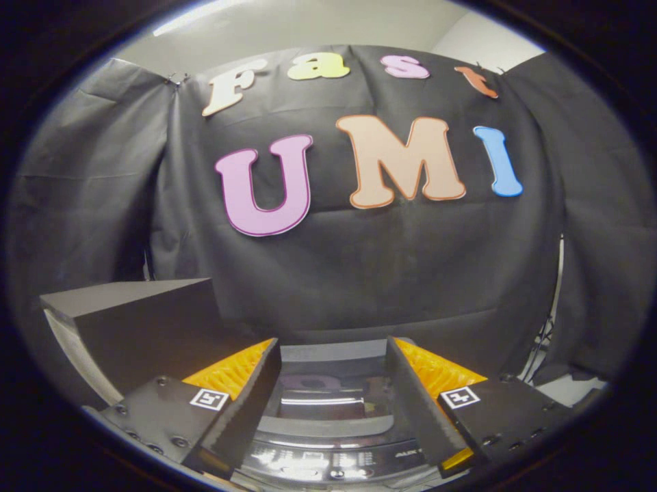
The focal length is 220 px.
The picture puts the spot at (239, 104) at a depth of 22.7 in.
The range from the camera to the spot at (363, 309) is 22.7 in.
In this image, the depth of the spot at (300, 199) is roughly 21.9 in.
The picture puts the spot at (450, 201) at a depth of 21.3 in.
